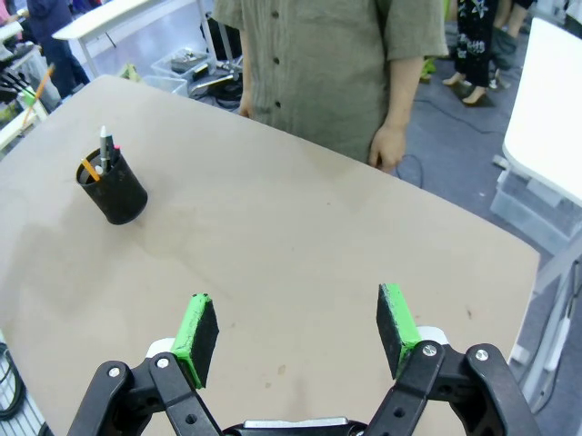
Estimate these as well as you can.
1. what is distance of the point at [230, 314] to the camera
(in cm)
approximately 37.8 cm
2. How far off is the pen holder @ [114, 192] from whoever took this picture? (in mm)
approximately 428 mm
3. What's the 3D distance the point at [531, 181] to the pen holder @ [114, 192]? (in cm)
approximately 184.5 cm
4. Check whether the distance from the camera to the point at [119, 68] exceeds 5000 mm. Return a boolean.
false
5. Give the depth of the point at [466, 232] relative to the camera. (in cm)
approximately 40.3 cm
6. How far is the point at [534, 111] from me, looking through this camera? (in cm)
approximately 54.7 cm
